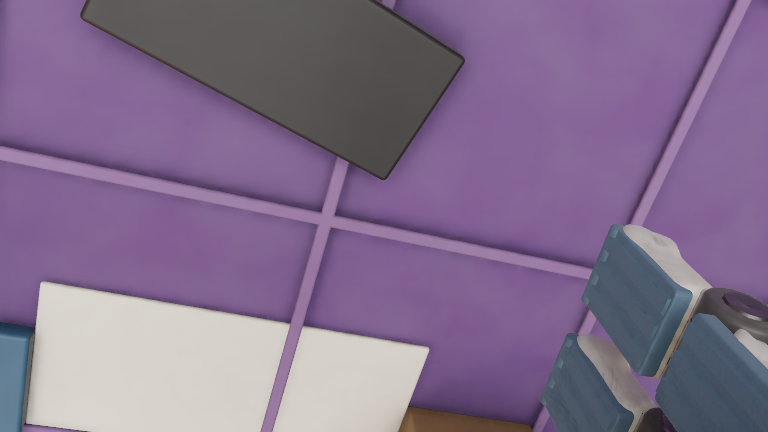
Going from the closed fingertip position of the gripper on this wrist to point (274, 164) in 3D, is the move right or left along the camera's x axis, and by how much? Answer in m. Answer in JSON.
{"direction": "left", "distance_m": 0.030}

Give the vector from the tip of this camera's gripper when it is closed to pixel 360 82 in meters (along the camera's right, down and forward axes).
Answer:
(0.007, -0.064, 0.127)

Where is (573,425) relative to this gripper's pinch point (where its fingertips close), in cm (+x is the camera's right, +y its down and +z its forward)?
(5.6, 3.3, 0.5)

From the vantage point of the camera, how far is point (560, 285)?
1.135ft

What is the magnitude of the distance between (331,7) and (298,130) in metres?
0.049

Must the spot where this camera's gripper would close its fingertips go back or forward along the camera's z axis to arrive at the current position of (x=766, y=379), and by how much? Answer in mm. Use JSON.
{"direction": "back", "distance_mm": 43}

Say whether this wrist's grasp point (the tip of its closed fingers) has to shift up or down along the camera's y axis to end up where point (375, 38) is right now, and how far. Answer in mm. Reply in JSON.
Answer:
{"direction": "up", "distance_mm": 79}

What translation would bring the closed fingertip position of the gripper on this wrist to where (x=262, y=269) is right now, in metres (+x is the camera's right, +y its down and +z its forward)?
(-0.039, 0.012, 0.174)

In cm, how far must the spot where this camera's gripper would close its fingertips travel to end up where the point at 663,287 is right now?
6.9

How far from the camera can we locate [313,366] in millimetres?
346

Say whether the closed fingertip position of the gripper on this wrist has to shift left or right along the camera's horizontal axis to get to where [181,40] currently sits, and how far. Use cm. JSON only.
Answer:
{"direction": "left", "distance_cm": 5.7}

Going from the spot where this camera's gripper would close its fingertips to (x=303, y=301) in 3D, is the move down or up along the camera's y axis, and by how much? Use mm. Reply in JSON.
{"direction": "down", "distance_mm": 27}

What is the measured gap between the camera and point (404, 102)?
282 millimetres

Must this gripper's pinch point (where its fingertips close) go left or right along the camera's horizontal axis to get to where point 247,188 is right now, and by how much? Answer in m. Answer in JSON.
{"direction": "left", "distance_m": 0.042}

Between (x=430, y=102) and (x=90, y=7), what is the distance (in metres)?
0.128

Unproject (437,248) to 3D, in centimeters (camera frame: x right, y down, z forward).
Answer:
(2.4, 1.5, 32.3)

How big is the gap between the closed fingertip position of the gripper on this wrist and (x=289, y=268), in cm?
17.8

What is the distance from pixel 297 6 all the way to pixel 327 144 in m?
0.055

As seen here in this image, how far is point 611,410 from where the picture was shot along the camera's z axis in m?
0.141

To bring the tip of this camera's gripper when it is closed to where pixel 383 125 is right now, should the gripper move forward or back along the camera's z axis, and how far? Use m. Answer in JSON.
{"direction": "forward", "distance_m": 0.137}
